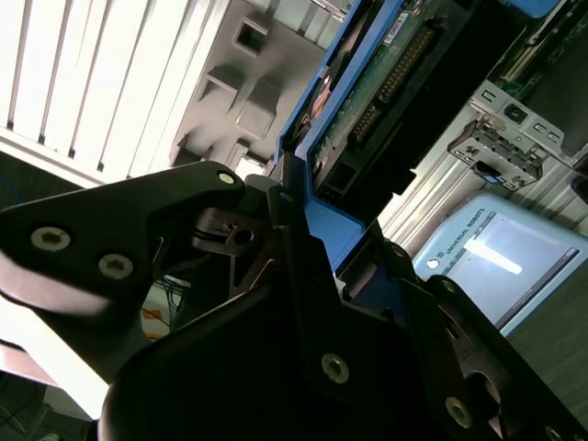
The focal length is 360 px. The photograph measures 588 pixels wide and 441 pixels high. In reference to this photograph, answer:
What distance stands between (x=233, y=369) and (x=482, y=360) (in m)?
0.073

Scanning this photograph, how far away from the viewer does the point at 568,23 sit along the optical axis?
381 millimetres

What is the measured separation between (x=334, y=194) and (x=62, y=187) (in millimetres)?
1591

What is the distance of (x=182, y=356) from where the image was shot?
0.061m

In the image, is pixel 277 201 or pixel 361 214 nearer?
pixel 277 201

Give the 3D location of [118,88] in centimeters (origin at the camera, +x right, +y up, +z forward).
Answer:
(-21.5, 15.9, 44.3)

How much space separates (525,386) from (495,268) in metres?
0.509

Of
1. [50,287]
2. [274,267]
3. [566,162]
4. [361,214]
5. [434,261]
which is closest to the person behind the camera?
[50,287]

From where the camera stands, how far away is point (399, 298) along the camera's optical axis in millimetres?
99

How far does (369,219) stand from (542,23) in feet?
1.070

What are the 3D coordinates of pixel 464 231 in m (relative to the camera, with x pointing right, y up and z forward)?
(0.234, -0.019, 0.495)

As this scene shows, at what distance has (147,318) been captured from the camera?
1564 millimetres

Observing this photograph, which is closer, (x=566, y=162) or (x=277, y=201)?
(x=277, y=201)

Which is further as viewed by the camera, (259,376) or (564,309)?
(564,309)

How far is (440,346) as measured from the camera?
3.34 inches

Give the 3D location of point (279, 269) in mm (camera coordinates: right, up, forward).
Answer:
(-3, -12, 89)

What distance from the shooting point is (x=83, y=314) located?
0.067 metres

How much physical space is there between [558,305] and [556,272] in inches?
61.92

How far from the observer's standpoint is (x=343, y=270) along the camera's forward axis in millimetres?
139

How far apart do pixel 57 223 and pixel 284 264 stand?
1.91 inches

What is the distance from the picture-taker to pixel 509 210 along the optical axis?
48.0 cm

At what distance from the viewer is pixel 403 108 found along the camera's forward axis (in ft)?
0.374

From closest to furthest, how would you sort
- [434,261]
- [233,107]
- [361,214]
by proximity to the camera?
[361,214], [233,107], [434,261]
